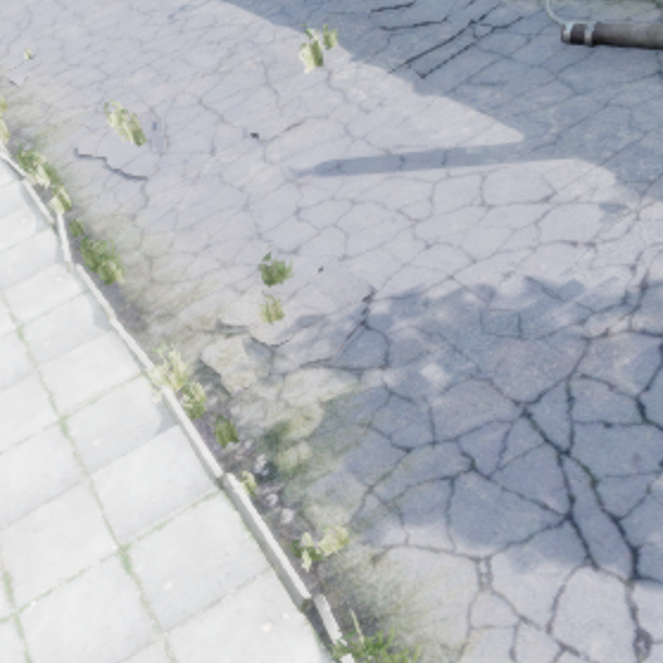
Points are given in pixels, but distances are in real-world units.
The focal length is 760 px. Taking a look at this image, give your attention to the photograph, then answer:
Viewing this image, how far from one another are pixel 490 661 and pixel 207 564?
2.31 metres

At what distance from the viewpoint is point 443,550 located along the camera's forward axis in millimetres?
5460

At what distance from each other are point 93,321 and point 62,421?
1.58 meters

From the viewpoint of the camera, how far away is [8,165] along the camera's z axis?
1263 centimetres

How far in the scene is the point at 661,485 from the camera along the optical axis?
5.50 m

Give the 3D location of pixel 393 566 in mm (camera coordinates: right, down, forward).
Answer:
(451, 1756, 5441)

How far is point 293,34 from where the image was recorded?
1368 cm

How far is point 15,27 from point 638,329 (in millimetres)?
16819

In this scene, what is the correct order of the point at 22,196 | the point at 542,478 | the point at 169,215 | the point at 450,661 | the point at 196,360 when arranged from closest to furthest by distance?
1. the point at 450,661
2. the point at 542,478
3. the point at 196,360
4. the point at 169,215
5. the point at 22,196

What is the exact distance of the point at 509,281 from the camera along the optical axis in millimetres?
7589

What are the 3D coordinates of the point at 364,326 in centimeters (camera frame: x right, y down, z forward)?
(30, 1, 758)

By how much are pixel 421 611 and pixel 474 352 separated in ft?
8.56

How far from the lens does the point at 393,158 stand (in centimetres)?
986

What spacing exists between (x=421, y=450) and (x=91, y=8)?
1541cm

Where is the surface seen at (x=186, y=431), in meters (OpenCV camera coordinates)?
(-1.34, 0.95, 6.86)

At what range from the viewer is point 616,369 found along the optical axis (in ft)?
21.1

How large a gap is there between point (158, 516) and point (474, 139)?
19.8 ft

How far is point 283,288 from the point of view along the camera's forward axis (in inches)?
330

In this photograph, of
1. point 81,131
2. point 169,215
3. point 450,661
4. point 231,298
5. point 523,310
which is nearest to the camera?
point 450,661

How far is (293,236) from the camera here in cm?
909

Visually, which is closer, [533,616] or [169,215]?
[533,616]

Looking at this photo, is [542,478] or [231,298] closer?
[542,478]

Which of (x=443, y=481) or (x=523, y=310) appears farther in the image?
(x=523, y=310)
